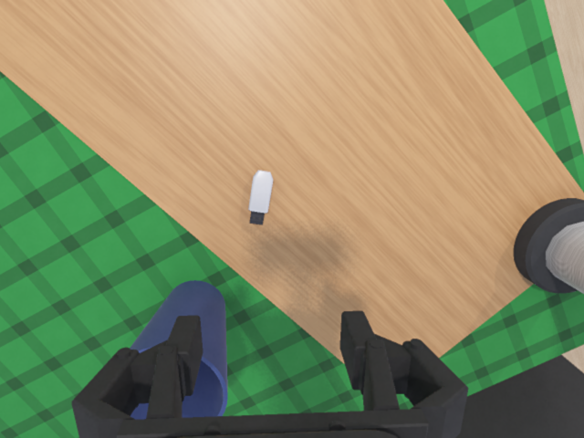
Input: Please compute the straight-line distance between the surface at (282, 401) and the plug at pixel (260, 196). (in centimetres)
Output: 23.2 centimeters.
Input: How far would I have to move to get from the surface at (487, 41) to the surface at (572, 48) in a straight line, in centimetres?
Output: 127.8 centimeters.
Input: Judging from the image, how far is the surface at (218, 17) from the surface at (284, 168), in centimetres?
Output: 12.6 centimeters.
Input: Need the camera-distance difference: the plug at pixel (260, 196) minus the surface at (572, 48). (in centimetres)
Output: -91.9 centimeters.
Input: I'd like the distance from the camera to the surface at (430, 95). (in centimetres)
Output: 30.6 centimeters.
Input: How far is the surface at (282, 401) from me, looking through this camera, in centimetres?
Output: 39.1 centimeters.
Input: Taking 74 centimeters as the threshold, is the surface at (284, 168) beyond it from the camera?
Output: No.
